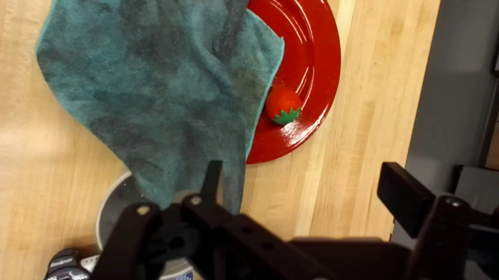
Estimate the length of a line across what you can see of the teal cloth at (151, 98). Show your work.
True size ≈ 21.8 cm
Edge pixels: (51, 90), (261, 108)
Size in pixels = √((261 - 51)² + (108 - 90)²) = 211 px
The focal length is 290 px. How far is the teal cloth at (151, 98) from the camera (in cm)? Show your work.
Depth = focal length × true size / size in pixels = 290 × 21.8 / 211 = 30.0 cm
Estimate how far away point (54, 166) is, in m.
0.296
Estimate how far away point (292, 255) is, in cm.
7.7
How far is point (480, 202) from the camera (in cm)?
191.7
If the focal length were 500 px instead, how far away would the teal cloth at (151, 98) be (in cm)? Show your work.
Depth = focal length × true size / size in pixels = 500 × 21.8 / 211 = 51.7 cm
